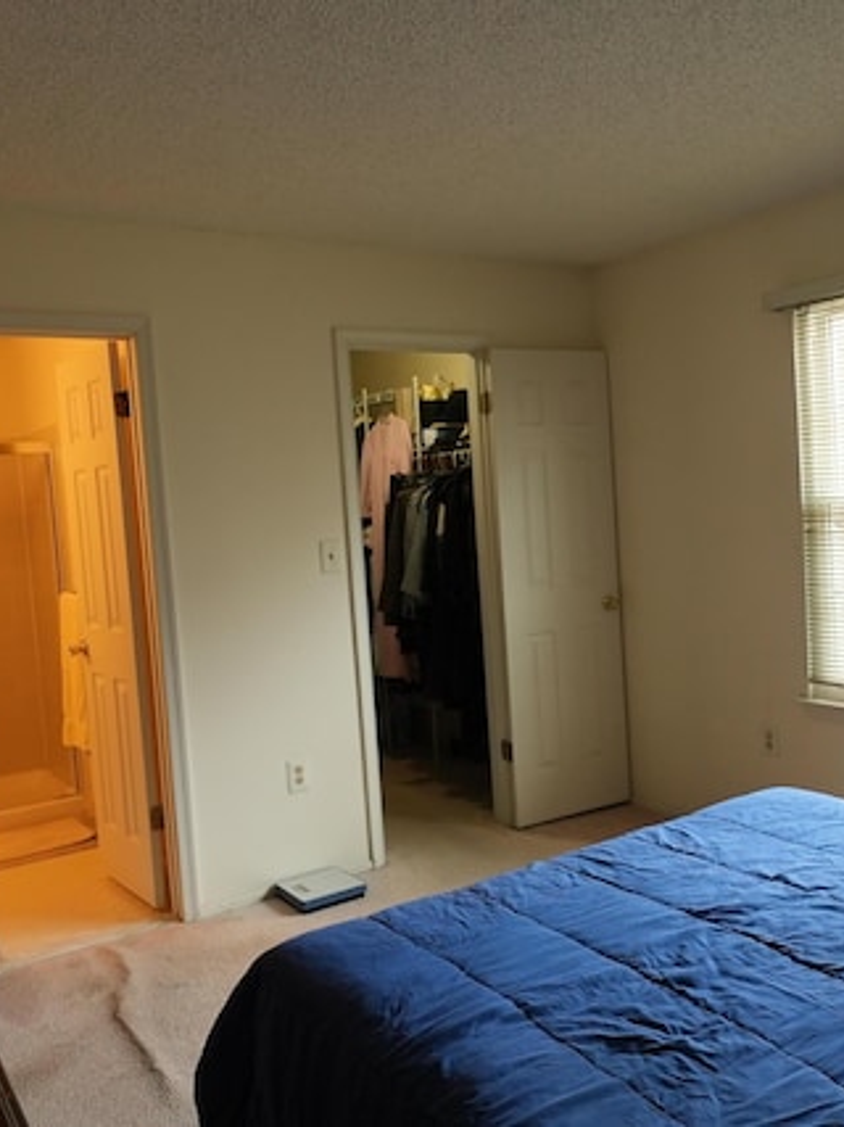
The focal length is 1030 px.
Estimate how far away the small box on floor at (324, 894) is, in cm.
359.8
